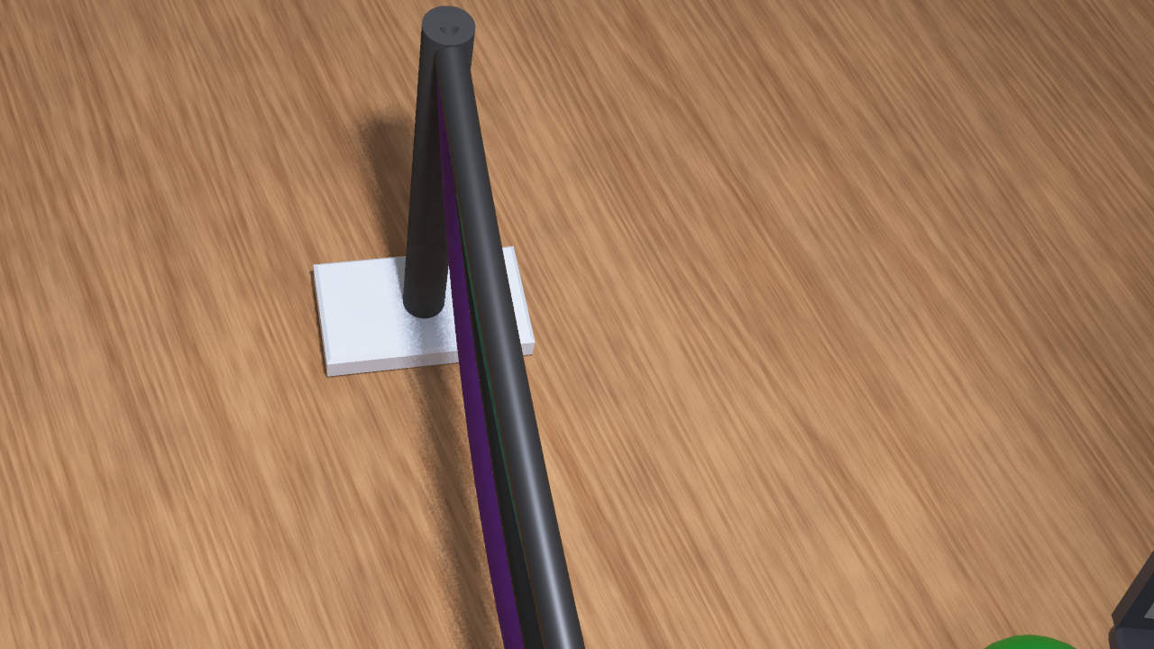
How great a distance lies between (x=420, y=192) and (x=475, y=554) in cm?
16.4

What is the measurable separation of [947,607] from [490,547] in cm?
23.8

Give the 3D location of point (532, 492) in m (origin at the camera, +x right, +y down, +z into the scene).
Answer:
(-0.014, 0.054, 0.480)

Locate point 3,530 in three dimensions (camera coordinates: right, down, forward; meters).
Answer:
(-0.247, 0.089, 0.637)

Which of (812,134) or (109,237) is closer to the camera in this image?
(109,237)

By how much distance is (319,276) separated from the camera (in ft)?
2.332

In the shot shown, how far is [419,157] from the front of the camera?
1.997 ft

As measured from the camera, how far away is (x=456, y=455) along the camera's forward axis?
686 millimetres

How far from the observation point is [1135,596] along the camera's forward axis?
65.7 centimetres

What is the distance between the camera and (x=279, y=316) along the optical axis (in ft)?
2.340

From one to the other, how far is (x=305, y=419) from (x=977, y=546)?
32.1cm

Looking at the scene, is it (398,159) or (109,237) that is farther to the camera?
(398,159)

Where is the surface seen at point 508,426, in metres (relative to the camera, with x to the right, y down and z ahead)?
(-0.023, 0.034, 0.492)

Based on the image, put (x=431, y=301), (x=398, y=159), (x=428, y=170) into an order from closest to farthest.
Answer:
(x=428, y=170) → (x=431, y=301) → (x=398, y=159)

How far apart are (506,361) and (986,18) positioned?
515 millimetres

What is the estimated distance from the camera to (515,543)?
526 millimetres

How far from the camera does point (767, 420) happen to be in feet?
2.360

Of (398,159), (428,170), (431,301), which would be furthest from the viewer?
(398,159)

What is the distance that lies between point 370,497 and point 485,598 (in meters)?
0.070

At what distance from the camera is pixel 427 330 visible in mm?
703

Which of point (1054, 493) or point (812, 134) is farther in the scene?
point (812, 134)

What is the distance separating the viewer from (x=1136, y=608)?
66.2 centimetres

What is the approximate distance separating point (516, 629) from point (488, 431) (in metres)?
0.074
